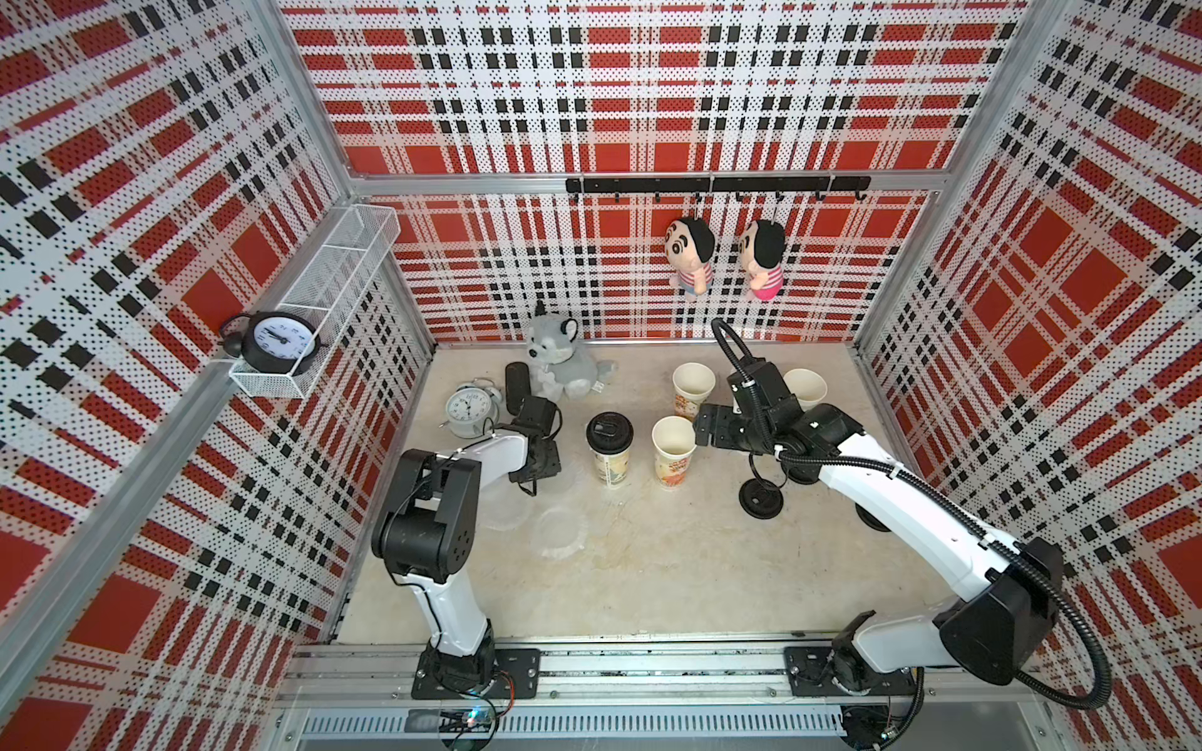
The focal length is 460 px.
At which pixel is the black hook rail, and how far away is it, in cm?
(819, 184), 90.4 cm
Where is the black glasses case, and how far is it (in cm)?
(516, 373), 115.0 cm
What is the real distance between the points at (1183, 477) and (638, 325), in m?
1.00
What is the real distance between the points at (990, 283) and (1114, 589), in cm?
51.5
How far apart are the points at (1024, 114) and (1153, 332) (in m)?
0.43
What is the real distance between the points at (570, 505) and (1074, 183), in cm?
99.3
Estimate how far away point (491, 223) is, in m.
1.00
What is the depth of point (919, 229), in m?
0.99
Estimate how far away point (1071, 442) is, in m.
0.69
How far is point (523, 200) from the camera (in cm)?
96.5
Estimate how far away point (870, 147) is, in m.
0.89
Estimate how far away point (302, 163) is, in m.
0.81
